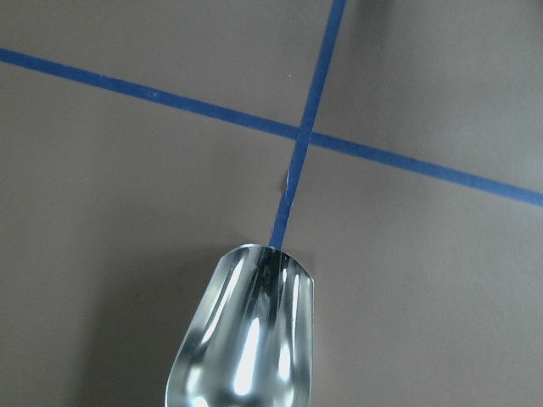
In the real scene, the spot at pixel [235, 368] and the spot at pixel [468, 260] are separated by 20.2 cm, point to point.
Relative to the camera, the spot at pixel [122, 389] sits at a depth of 30.2 cm.
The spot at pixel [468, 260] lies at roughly 31.7 cm from the camera.
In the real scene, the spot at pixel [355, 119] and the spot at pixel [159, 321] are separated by 22.3 cm, point to point.
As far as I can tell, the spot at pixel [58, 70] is 30.9 cm from the camera.
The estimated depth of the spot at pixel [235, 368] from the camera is 27.6 cm.
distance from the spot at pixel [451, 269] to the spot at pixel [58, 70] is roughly 35.1 cm
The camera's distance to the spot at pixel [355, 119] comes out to 31.7 cm.
